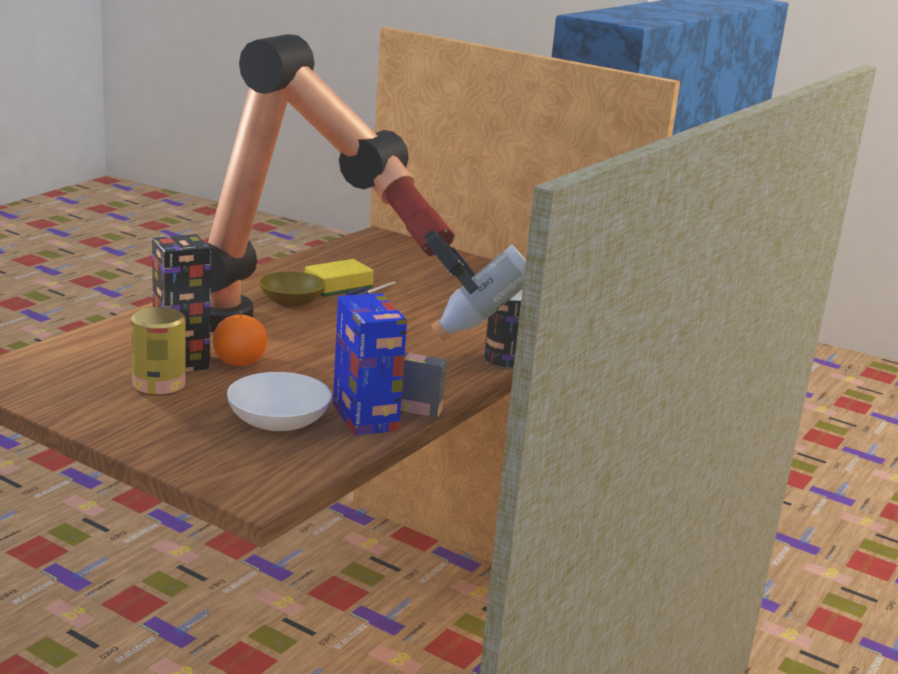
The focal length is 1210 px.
the bowl located at [292, 287] to pixel [257, 353] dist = 0.34 m
pixel [838, 435] distance from lens = 3.35 m
less depth (the bowl located at [292, 287] vs the box located at [369, 363]) = the box
sensor-to-pixel [137, 478] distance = 1.52 m
pixel [285, 381] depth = 1.73 m
more remote of pixel [257, 353] and pixel [648, 383] = pixel [257, 353]
range to pixel [801, 219] = 1.78 m
